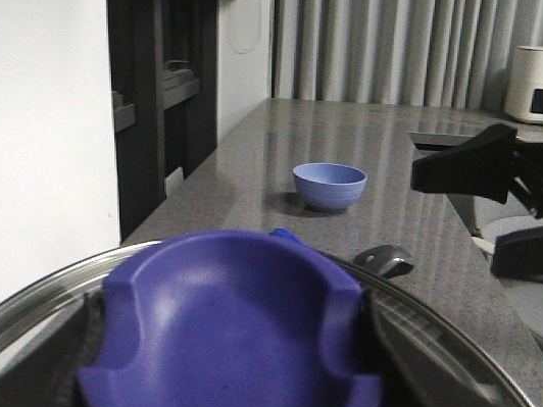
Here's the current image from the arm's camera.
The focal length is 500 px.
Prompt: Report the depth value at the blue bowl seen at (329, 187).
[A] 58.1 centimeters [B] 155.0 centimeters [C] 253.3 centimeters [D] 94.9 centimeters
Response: [D]

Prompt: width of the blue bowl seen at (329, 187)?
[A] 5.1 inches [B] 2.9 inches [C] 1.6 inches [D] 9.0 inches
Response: [A]

